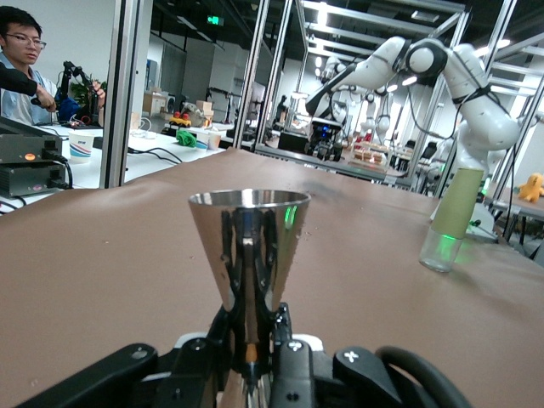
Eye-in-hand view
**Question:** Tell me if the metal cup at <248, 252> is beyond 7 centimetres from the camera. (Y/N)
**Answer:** Y.

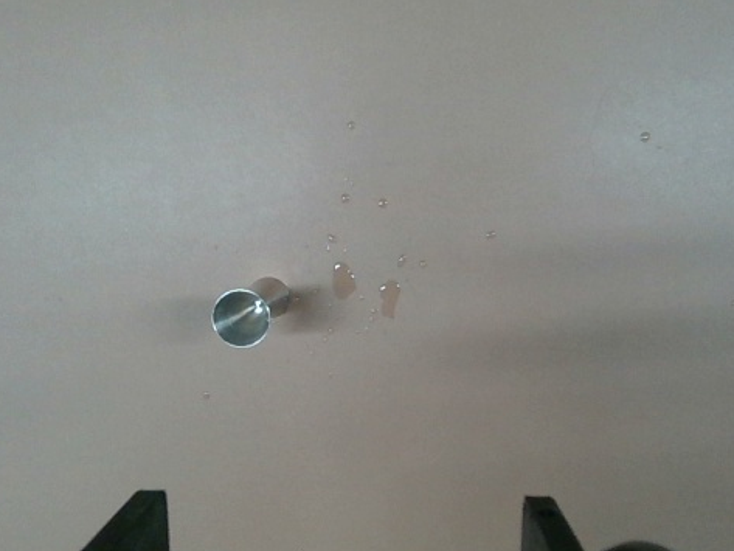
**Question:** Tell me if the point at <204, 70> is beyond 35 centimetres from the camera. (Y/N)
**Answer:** Y.

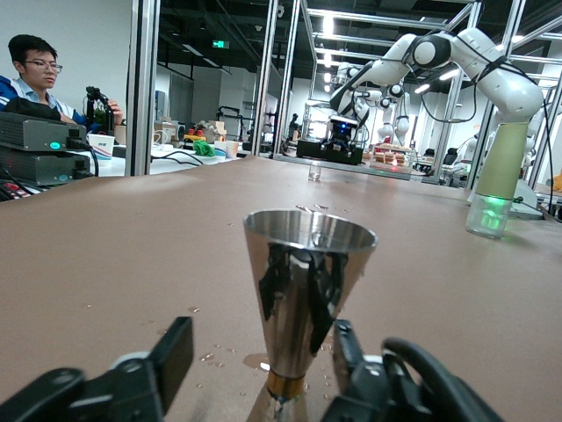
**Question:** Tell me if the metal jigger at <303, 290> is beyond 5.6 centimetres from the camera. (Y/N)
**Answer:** Y.

